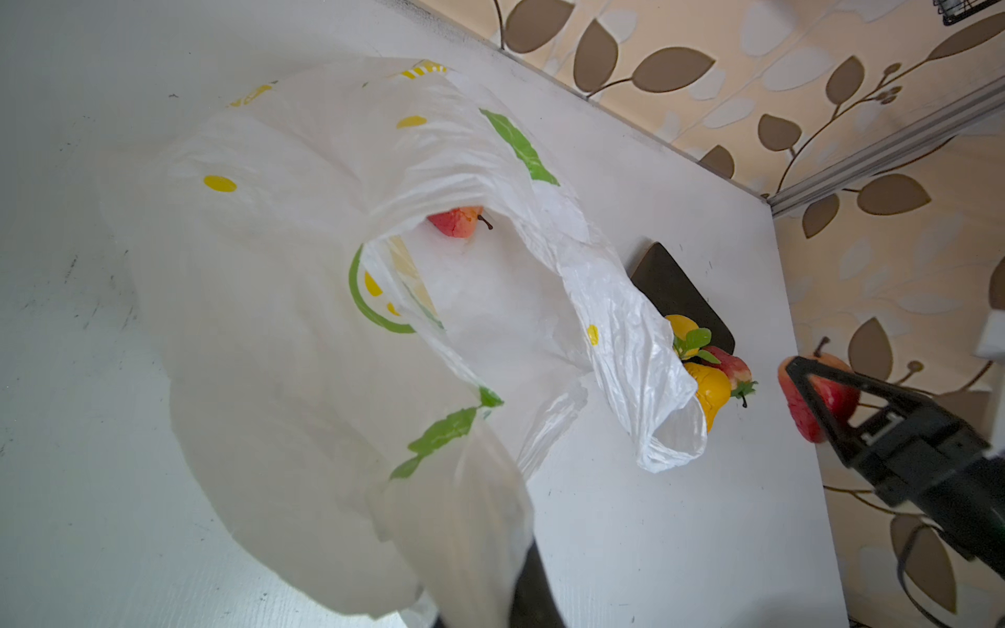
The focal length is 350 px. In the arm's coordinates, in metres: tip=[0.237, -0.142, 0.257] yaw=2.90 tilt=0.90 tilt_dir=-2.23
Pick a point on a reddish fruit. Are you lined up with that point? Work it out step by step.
Reddish fruit: pixel (839, 395)
Where the gripper would land if it went straight down: (365, 468)
Gap right in the image ≈ 0.325 m
Gap up in the image ≈ 0.050 m
Image right, in the arm's axes = (cos(yaw), sin(yaw)) = (cos(2.90), sin(2.90)) = (-0.971, 0.239)
Image up, in the arm's axes = (-sin(yaw), cos(yaw)) = (-0.239, -0.971)
Move = gap right × image right + gap up × image up = 0.325 × (-0.971, 0.239) + 0.050 × (-0.239, -0.971) = (-0.328, 0.029) m
Goal = tip + move = (0.237, -0.142) + (-0.328, 0.029) = (-0.091, -0.113) m
Length of the move = √((-0.328)² + 0.029²) = 0.329 m
Lined up (within 0.02 m)? 0.329 ≥ 0.02, so no
